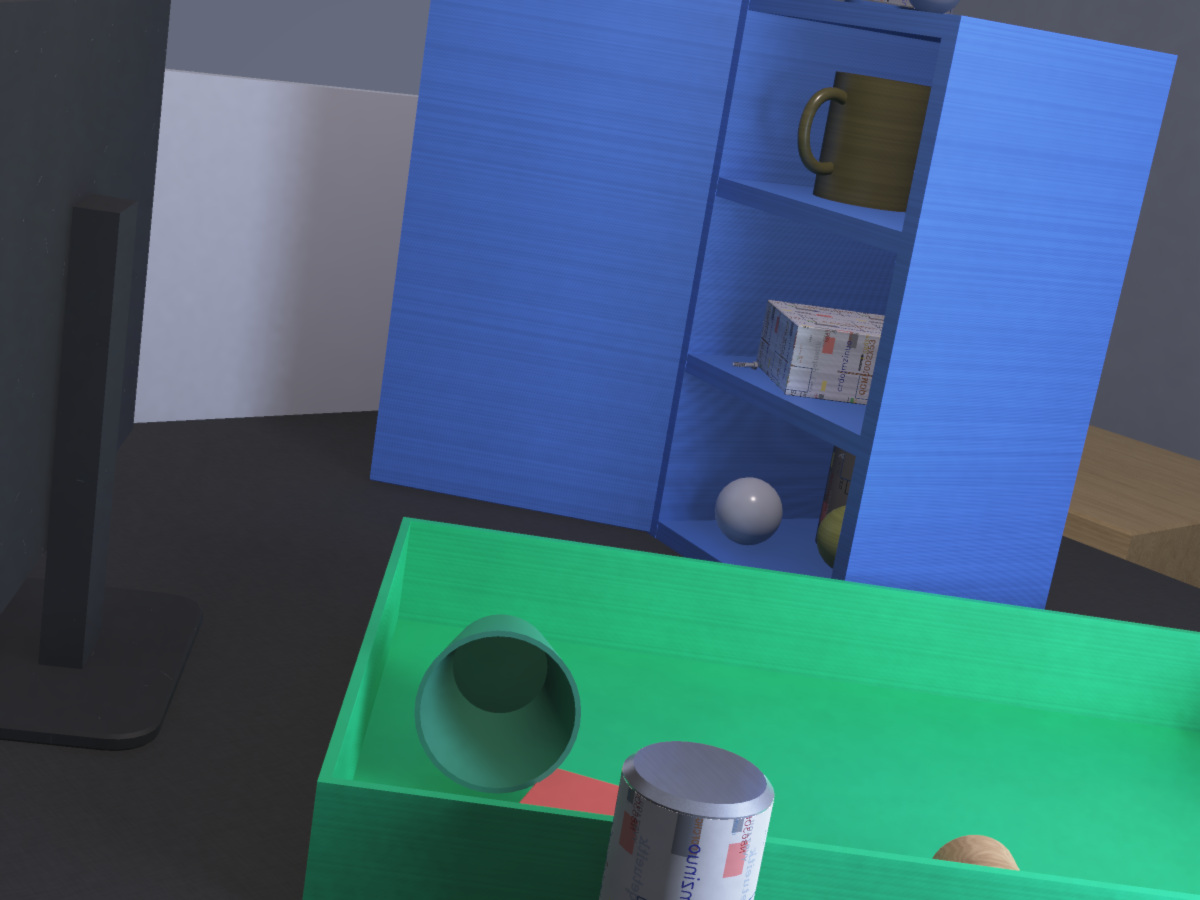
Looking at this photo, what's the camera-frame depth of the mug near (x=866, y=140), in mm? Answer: approx. 1281 millimeters
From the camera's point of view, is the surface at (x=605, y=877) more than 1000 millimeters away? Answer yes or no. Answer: no
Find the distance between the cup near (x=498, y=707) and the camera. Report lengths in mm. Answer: approx. 991 millimeters
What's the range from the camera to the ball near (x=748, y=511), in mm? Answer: approx. 1367 millimeters
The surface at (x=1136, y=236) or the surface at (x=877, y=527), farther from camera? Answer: the surface at (x=1136, y=236)
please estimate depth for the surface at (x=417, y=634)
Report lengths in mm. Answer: approx. 1127 millimeters
